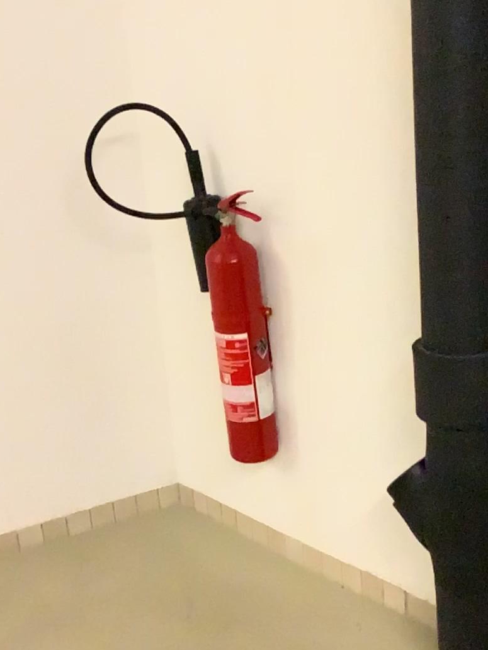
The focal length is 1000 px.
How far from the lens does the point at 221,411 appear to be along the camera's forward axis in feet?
8.73

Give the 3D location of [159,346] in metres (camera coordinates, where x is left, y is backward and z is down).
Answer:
(0.25, -3.07, 0.06)

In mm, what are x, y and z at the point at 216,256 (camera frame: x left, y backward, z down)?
(69, -2558, -175)

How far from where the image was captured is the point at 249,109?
252 cm

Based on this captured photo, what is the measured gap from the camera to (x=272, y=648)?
2450 mm

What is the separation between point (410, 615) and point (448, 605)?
0.47 metres

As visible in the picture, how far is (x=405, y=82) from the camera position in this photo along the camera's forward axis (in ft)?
6.83

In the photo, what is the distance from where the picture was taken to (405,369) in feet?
7.58

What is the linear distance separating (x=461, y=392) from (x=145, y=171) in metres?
1.37

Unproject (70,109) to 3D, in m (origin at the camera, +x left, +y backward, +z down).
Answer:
(0.49, -2.86, -0.61)

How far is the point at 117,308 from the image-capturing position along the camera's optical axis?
3.02 metres

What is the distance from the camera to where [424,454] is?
77.3 inches

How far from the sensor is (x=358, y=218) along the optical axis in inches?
91.7

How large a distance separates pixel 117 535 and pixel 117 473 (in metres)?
0.19

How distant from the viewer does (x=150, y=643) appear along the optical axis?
2.53 metres
